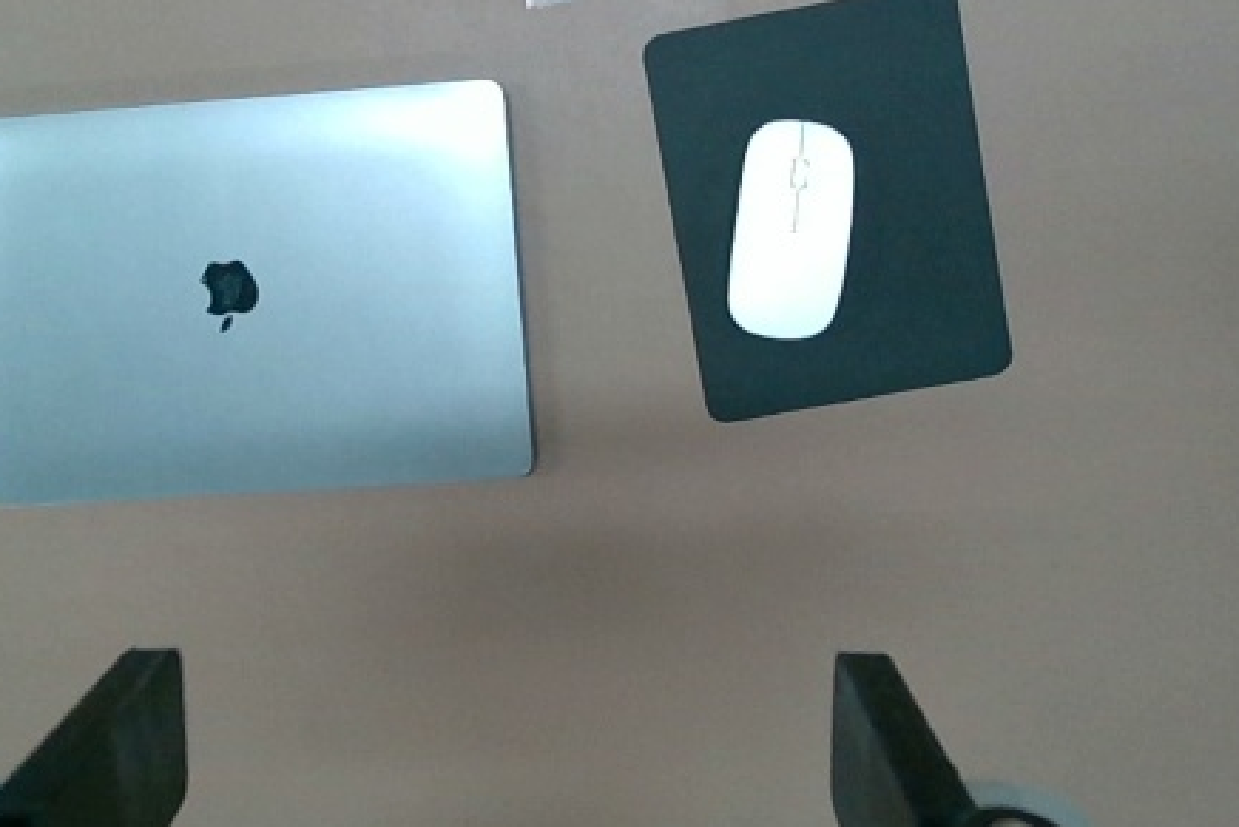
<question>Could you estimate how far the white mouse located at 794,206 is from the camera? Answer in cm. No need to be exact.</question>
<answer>58 cm</answer>
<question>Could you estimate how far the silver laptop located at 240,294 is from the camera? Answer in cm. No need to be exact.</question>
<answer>58 cm</answer>
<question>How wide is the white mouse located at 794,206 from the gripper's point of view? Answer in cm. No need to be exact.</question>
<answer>6 cm</answer>
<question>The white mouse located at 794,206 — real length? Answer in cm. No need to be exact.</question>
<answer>11 cm</answer>
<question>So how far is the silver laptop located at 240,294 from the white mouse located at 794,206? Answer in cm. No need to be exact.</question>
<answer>30 cm</answer>
